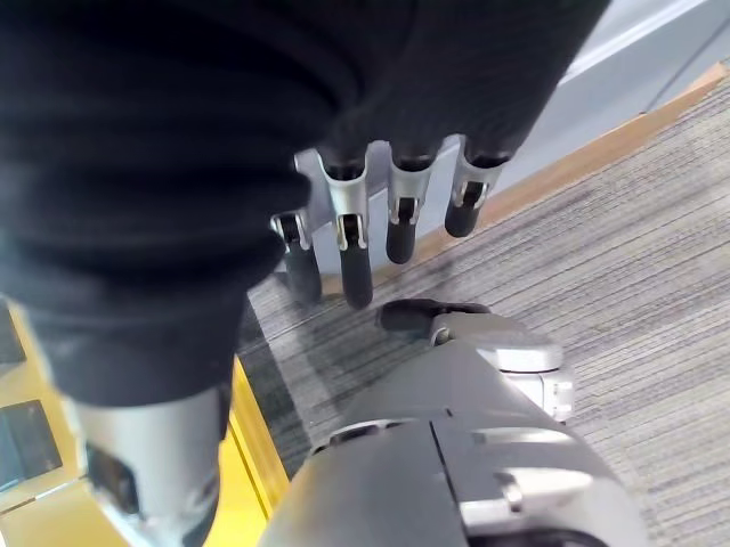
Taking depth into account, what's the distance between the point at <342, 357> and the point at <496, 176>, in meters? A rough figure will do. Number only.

0.53

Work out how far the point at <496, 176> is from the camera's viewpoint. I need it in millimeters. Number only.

139

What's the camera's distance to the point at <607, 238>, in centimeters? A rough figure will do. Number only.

52

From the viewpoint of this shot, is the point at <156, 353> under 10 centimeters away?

yep

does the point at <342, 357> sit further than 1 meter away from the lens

nope

